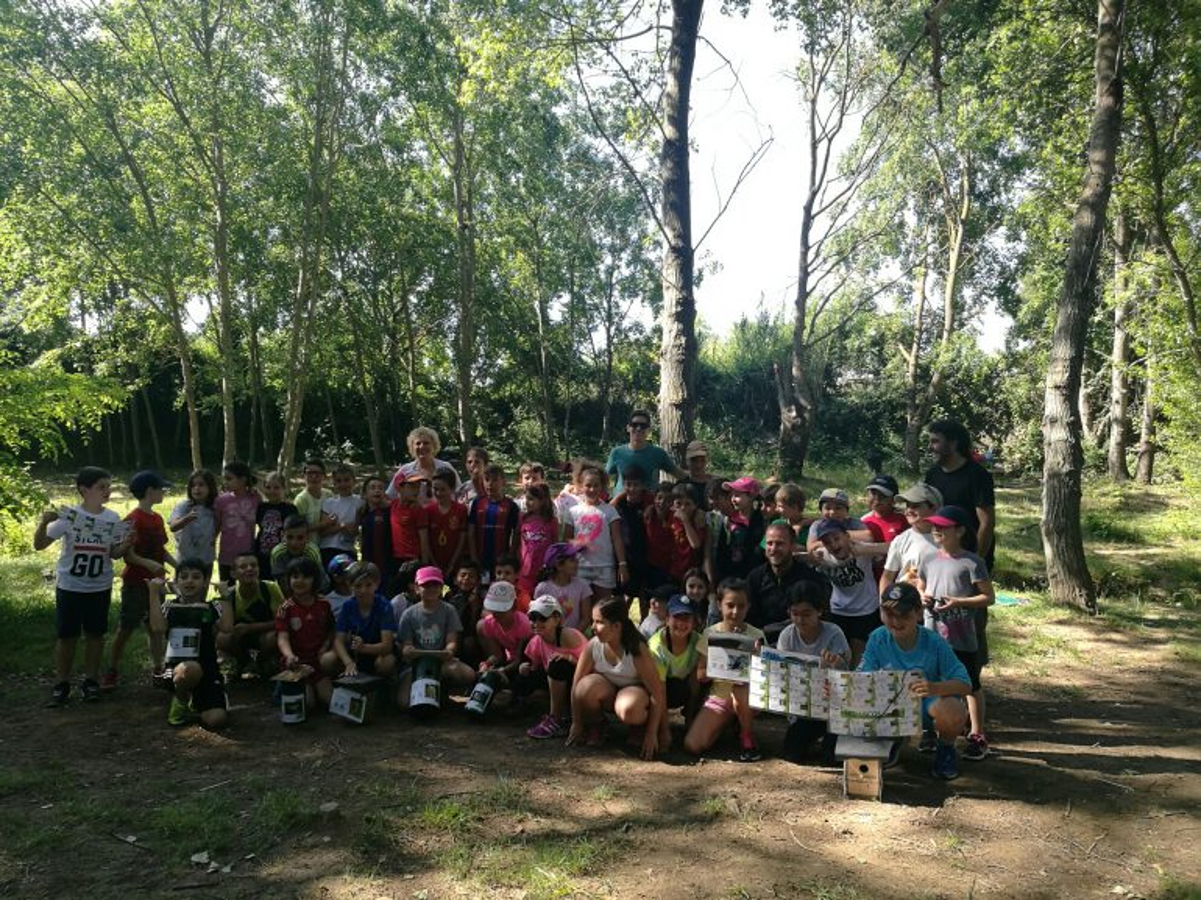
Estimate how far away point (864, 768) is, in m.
3.848
